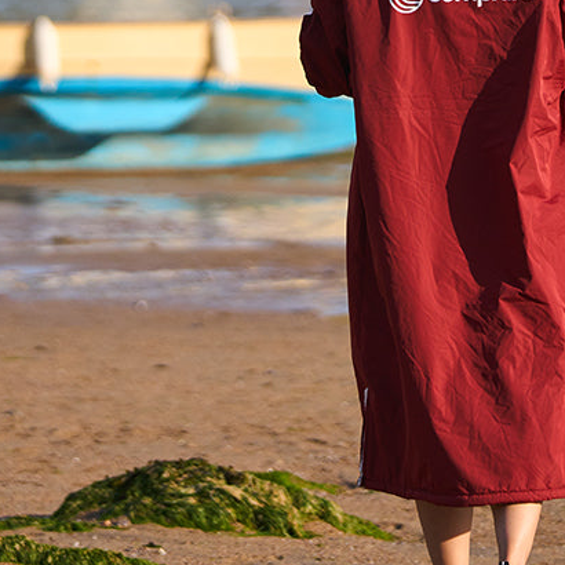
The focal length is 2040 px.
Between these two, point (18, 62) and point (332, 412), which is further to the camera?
point (18, 62)

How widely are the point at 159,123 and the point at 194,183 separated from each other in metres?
0.53

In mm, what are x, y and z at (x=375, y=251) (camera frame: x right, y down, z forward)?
(176, -59, 3858)

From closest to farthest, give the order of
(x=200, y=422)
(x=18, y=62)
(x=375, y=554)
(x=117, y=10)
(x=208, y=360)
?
1. (x=375, y=554)
2. (x=200, y=422)
3. (x=208, y=360)
4. (x=18, y=62)
5. (x=117, y=10)

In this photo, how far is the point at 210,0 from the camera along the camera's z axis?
2981 centimetres

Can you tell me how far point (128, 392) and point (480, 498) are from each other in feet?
13.4

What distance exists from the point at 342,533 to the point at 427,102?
210 centimetres

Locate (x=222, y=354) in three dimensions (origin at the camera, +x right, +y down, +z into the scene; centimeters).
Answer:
(-26, 31, 874)

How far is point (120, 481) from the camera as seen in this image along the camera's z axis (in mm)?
5752

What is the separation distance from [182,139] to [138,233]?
248cm

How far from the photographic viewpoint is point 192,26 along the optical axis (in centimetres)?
1480

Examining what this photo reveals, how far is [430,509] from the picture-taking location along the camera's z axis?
4.00 metres

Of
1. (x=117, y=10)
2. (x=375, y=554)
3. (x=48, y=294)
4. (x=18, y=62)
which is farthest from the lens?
(x=117, y=10)

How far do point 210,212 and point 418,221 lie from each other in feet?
32.5

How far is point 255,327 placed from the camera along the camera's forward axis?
962 cm

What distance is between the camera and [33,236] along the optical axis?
12.7m

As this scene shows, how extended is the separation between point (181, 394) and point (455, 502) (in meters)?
4.01

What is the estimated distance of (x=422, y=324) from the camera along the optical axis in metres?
3.83

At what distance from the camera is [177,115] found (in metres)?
15.0

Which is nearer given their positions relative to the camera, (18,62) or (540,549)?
(540,549)

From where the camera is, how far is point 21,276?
11.2 metres

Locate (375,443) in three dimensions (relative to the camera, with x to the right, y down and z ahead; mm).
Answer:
(178, 308, 3932)

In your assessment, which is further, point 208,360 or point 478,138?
point 208,360
